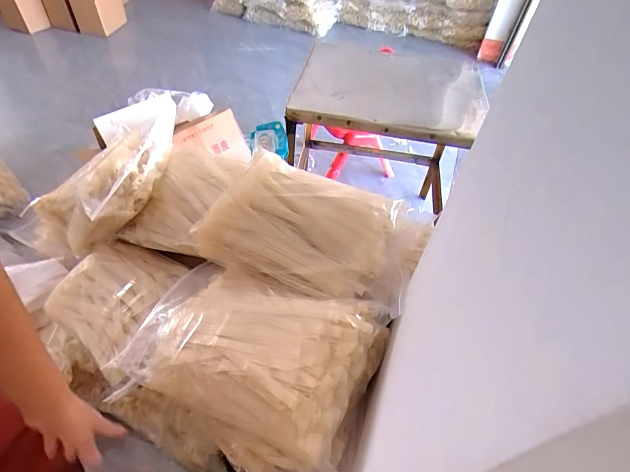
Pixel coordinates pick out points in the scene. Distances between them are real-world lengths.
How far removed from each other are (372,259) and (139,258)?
1.885 ft

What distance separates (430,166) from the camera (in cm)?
147.7

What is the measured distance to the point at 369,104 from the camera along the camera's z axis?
1039mm

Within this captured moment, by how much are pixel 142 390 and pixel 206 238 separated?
39.7 cm

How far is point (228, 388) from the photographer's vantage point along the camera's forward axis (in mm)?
587

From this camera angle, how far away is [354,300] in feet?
2.167

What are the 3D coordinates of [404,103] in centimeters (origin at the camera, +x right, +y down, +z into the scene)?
(26.3, -39.0, 106.7)

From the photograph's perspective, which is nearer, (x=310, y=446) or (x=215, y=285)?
(x=310, y=446)

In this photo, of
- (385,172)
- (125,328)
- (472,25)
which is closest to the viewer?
(125,328)

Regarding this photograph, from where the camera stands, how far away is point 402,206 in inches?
29.35

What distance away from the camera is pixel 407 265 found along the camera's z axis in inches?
29.57

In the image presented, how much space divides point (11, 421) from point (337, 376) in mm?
452

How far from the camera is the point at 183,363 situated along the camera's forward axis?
2.048 ft

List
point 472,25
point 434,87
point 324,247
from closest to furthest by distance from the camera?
point 324,247 < point 434,87 < point 472,25

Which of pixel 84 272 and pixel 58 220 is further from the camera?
pixel 58 220

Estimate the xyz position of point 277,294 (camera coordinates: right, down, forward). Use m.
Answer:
(-0.070, 0.109, 0.681)

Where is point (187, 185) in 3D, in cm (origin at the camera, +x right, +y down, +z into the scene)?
(-30.0, -11.9, 85.8)

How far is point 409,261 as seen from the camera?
2.468ft

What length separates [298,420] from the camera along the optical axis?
52.0 cm

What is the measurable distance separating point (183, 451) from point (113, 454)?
0.423 m

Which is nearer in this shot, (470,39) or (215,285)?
(215,285)

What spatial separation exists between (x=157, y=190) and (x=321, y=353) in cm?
58.6

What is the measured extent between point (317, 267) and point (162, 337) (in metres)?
0.324
